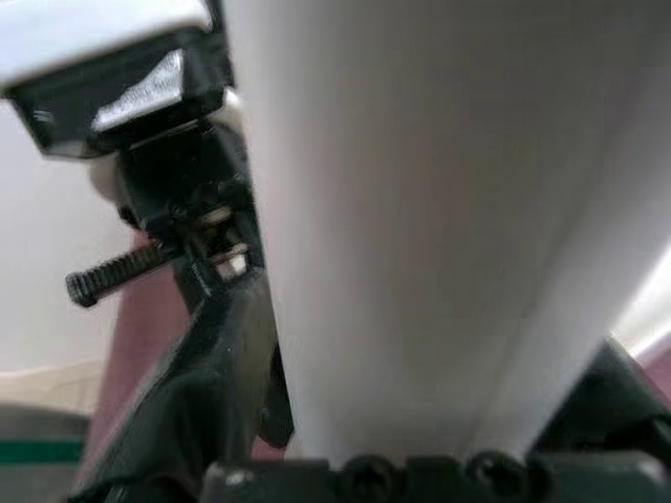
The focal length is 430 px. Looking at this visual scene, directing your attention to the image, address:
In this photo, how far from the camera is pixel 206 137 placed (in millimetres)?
129

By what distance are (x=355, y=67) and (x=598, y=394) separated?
0.208ft

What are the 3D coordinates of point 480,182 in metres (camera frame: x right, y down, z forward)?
(0.015, -0.006, 0.043)

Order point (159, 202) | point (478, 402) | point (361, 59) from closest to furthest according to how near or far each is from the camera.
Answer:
point (361, 59) → point (478, 402) → point (159, 202)

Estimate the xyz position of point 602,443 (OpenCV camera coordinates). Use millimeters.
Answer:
(42, 31, 67)

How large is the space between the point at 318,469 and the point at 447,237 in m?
0.034

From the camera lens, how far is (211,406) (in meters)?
0.063

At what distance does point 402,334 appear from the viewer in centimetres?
5.9

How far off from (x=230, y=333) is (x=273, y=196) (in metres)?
0.025

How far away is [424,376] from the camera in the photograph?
63 mm

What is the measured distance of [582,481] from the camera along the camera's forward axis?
0.053 meters

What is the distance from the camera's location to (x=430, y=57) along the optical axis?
0.038m

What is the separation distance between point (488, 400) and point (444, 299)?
23mm

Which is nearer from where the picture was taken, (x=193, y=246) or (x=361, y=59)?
(x=361, y=59)

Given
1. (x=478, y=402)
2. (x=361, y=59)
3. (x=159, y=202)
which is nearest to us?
(x=361, y=59)

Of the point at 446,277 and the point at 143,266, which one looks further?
the point at 143,266

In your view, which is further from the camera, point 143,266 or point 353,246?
point 143,266

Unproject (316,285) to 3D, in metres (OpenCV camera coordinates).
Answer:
(-0.003, 0.006, 0.063)

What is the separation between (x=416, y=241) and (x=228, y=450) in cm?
4.3

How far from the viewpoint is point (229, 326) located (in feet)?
0.235

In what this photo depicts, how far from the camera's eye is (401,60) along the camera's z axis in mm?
38

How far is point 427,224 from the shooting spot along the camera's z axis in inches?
1.84
